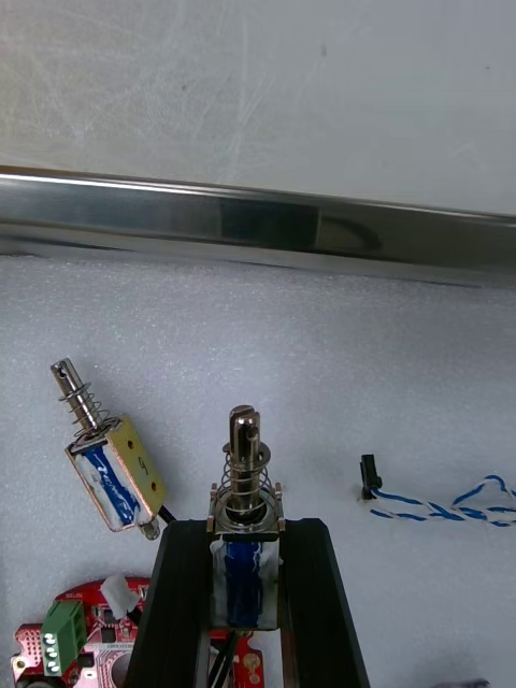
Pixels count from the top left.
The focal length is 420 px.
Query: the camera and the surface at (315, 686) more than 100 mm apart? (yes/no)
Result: no
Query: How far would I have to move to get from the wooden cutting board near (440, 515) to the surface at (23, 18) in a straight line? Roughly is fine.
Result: not visible
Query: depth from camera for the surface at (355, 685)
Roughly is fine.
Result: ~62 mm
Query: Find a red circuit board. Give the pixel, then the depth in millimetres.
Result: (67, 649), 138 mm
